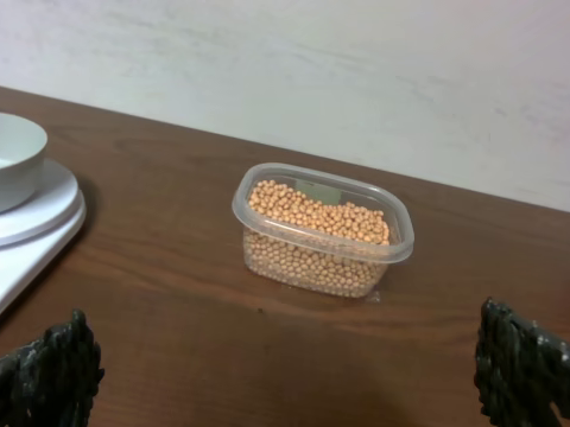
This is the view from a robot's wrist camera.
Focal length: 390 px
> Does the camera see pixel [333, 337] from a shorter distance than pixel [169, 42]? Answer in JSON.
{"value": true}
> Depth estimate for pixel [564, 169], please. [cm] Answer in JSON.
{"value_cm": 62.1}
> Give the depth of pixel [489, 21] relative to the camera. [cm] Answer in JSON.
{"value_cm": 51.8}
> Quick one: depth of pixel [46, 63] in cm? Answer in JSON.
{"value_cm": 57.7}
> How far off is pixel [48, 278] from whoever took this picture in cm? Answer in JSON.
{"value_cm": 31.1}
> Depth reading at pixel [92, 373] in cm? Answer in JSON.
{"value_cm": 9.5}
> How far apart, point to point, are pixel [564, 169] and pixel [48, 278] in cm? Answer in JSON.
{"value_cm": 72.5}
